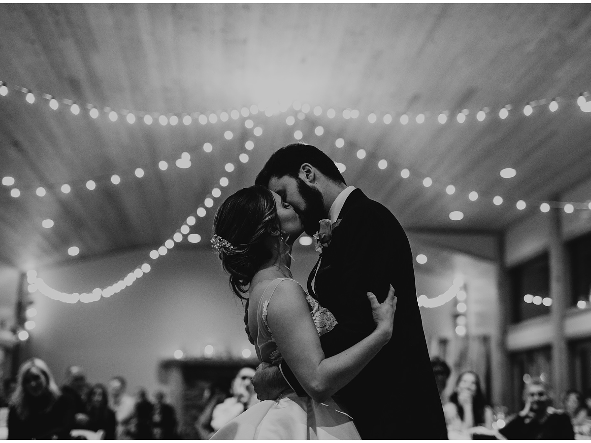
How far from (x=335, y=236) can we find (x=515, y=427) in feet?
12.6

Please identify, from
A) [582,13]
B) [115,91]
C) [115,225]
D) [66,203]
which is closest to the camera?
[582,13]

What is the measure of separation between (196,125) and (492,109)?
2.59 metres

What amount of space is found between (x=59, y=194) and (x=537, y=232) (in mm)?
6402

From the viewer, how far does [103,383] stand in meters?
11.5

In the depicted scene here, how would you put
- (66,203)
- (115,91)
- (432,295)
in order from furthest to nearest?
(432,295) → (66,203) → (115,91)

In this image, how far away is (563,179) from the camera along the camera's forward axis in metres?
8.22

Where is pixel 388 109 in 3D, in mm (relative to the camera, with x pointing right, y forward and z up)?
(794, 5939, 957)

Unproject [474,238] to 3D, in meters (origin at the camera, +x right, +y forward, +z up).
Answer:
(2.88, 11.18, -0.28)

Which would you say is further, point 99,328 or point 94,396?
point 99,328

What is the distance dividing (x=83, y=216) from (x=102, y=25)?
15.9 feet

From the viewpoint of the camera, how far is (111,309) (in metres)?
11.7

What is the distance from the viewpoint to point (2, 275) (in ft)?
33.9

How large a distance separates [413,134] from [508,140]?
3.19 ft

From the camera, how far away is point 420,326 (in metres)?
1.58

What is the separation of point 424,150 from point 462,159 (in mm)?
561

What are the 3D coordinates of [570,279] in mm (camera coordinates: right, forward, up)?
(3543, 8926, -745)

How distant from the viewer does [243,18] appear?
444cm

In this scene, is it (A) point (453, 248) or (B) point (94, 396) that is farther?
(A) point (453, 248)

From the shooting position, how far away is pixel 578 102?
18.7 ft

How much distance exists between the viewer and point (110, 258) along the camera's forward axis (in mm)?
11844

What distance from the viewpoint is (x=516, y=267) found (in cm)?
1086

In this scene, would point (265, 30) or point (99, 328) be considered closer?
point (265, 30)
